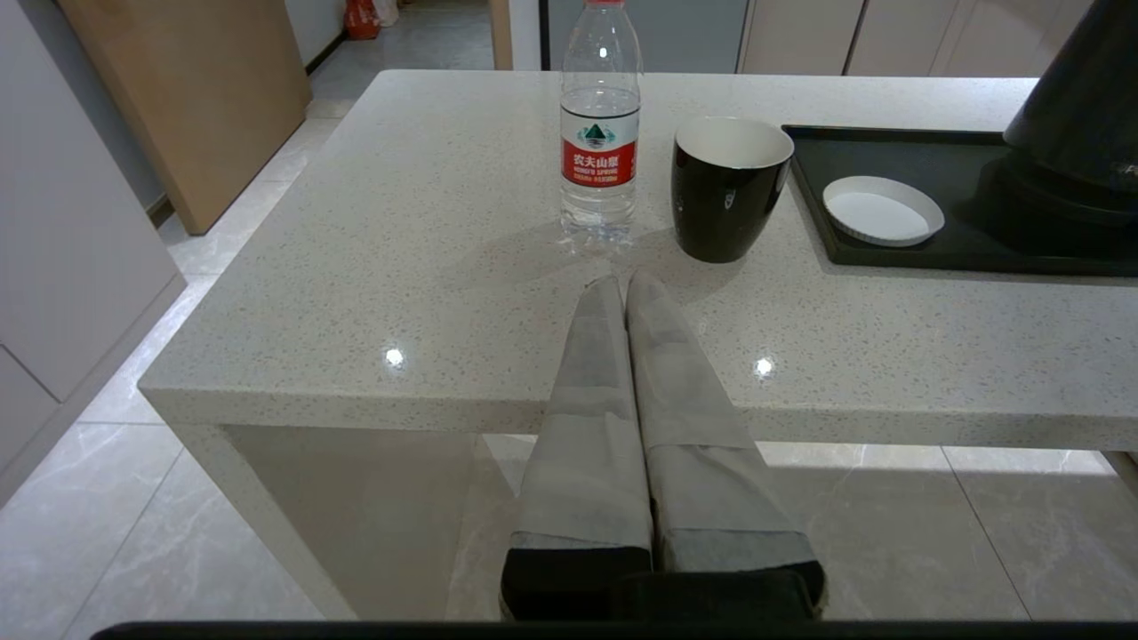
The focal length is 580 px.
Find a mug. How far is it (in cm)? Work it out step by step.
Pixel: (733, 152)
Endpoints: (724, 262), (736, 118)
Span in the image = sqrt((736 - 724)^2 + (262 - 118)^2) = 144 px
Physical span: about 12.1 cm
Depth = focal length * physical span / span in the image = 580 * 12.1 / 144 = 48.7 cm
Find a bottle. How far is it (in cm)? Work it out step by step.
Pixel: (602, 68)
Endpoints: (561, 116), (639, 118)
Span in the image = sqrt((639 - 561)^2 + (118 - 116)^2) = 78 px
Physical span: about 5.9 cm
Depth = focal length * physical span / span in the image = 580 * 5.9 / 78 = 43.9 cm
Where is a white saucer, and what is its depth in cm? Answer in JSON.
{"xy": [883, 212], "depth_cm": 53.7}
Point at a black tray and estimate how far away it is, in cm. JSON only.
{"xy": [1001, 236], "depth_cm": 51.5}
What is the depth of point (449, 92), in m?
0.757
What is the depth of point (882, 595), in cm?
108.2
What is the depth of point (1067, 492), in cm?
121.4
